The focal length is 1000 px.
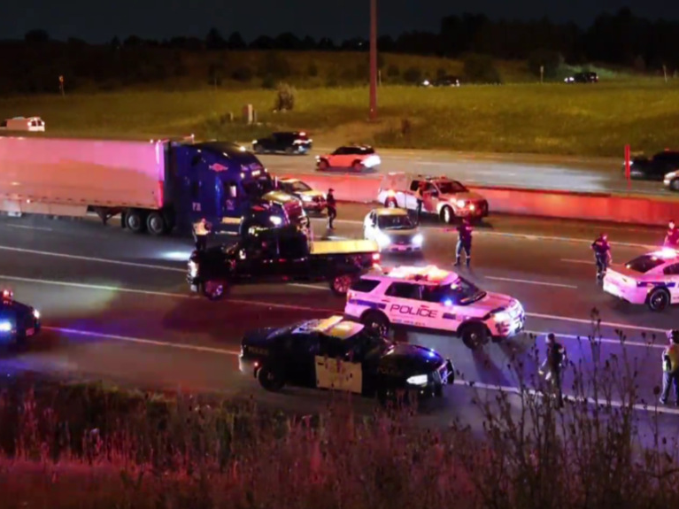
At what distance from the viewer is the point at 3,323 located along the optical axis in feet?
63.8

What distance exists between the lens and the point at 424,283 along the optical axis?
64.9 ft

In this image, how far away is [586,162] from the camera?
51.5 m

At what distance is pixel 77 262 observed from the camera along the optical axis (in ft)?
91.4

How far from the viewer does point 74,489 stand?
819cm

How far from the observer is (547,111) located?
68.9m

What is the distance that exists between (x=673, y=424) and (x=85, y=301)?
46.3ft

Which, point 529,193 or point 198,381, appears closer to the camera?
point 198,381

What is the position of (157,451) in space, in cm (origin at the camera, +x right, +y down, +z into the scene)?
(-182, 197, 988)

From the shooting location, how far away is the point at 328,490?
6734 mm

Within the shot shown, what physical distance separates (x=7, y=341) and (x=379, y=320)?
738cm

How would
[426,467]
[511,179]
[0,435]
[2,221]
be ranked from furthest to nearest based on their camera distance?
[511,179] > [2,221] > [0,435] > [426,467]

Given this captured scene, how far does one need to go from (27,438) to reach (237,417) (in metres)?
2.52

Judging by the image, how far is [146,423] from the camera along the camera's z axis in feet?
34.2

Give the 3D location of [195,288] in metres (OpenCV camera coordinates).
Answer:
(-3.44, 0.80, 23.71)

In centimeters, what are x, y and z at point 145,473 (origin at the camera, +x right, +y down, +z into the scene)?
(-164, 185, 841)

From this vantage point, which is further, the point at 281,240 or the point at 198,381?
the point at 281,240

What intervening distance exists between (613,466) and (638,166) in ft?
132

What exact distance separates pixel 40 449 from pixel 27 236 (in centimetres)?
2337

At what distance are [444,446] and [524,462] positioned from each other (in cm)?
155

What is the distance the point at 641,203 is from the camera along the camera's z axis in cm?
3227

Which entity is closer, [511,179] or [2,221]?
[2,221]

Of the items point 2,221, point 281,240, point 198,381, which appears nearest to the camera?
point 198,381
